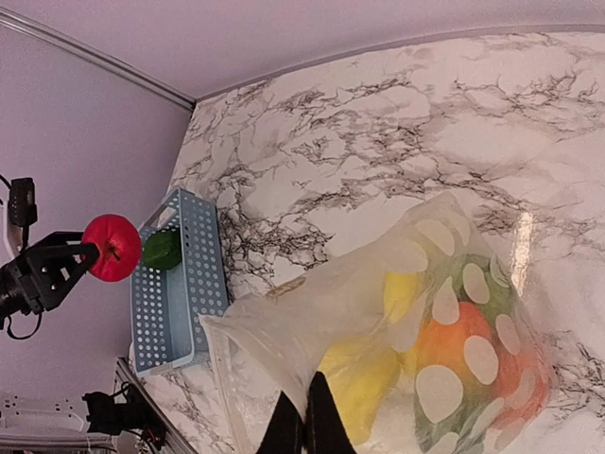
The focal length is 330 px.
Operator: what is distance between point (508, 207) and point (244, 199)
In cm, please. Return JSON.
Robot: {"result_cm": 39.3}
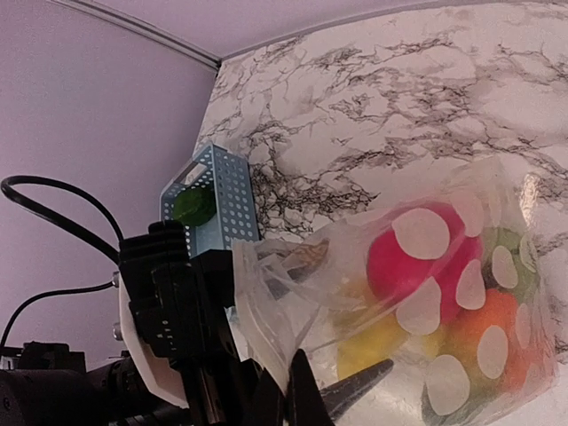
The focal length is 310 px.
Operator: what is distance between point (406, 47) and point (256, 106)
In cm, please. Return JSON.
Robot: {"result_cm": 30.9}
